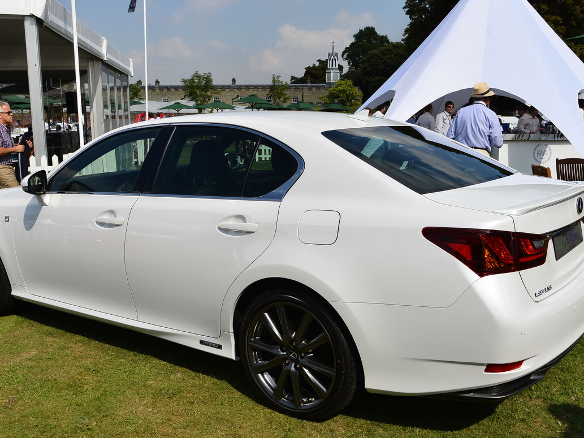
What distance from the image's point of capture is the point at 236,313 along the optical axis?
360 centimetres

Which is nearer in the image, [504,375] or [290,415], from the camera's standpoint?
[504,375]

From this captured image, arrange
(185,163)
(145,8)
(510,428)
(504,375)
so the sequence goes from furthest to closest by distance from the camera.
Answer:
(145,8) → (185,163) → (510,428) → (504,375)

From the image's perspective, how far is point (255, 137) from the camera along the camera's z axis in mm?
3732

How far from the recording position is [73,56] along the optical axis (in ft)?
52.5

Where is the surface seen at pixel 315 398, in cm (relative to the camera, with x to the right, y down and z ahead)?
(13, 99, 340)

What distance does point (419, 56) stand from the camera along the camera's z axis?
12.6 meters

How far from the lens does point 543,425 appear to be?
10.9 ft

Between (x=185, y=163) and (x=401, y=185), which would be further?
(x=185, y=163)

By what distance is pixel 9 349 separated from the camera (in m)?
4.63

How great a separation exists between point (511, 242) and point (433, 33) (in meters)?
11.4

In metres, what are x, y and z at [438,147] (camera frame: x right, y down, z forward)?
(0.93, -0.45, 3.94)

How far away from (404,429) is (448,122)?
32.8 feet

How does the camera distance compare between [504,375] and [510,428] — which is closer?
[504,375]

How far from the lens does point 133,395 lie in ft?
12.6

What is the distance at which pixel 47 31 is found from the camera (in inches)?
452

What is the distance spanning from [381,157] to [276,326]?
110cm

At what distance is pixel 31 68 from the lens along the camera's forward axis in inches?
382

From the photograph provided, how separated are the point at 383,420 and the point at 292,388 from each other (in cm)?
54

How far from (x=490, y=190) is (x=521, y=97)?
322 inches

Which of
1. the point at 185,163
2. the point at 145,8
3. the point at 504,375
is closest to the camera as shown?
the point at 504,375

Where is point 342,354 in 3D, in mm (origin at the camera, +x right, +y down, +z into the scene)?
(260, 688, 3139)

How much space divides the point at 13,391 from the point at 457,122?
266 inches
